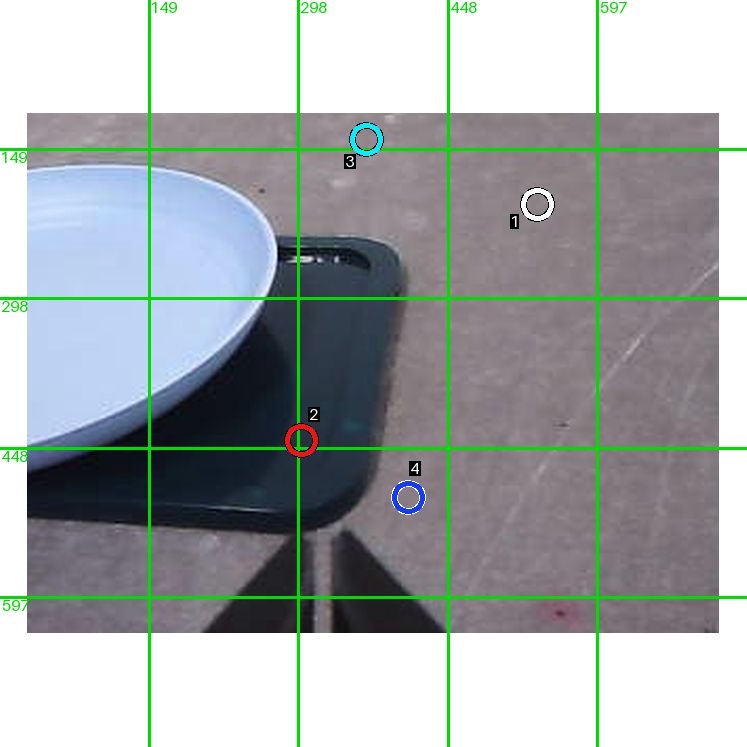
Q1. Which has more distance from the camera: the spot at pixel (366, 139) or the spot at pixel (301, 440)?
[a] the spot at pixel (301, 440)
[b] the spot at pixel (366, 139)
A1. [b]

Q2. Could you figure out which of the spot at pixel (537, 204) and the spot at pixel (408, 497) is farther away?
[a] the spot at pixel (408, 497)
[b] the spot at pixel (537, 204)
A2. [b]

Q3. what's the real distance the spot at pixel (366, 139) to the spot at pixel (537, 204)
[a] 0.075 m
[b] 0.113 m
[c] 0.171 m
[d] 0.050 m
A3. [b]

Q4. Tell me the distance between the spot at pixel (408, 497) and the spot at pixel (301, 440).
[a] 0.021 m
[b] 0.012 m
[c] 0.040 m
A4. [c]

